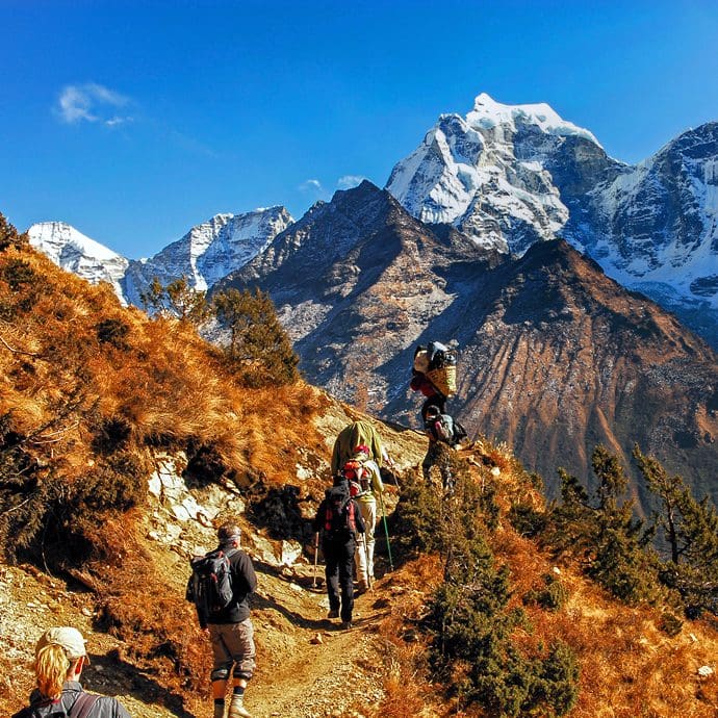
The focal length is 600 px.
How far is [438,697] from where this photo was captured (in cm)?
666

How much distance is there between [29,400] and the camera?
8242 millimetres

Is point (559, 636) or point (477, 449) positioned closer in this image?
point (559, 636)

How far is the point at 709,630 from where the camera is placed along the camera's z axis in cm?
1155

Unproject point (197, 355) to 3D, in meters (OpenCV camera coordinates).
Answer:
(-3.47, -0.08, 12.94)

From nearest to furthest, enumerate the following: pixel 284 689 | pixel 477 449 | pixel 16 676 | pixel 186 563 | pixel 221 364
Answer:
1. pixel 16 676
2. pixel 284 689
3. pixel 186 563
4. pixel 221 364
5. pixel 477 449

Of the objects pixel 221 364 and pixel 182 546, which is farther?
pixel 221 364

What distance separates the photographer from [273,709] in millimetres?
6102

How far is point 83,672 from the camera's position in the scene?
5.89 metres

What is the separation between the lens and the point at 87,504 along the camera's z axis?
23.9ft

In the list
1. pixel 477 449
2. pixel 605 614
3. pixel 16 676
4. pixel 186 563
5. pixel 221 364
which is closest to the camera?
pixel 16 676

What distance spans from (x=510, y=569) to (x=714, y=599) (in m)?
7.76

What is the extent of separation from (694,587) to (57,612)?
1211 cm

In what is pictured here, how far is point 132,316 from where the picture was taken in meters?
13.0

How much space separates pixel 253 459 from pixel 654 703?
678 cm

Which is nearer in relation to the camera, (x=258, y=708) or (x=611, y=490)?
(x=258, y=708)

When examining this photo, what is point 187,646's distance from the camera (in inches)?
257

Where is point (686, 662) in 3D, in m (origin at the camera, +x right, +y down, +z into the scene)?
(4.80, 4.45, 8.86)

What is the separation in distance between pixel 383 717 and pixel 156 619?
2674mm

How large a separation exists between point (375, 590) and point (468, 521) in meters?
2.04

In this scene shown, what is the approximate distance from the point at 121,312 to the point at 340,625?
814 cm

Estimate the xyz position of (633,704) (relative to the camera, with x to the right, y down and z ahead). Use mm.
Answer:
(3411, 4305, 7512)

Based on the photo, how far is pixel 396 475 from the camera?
1352cm
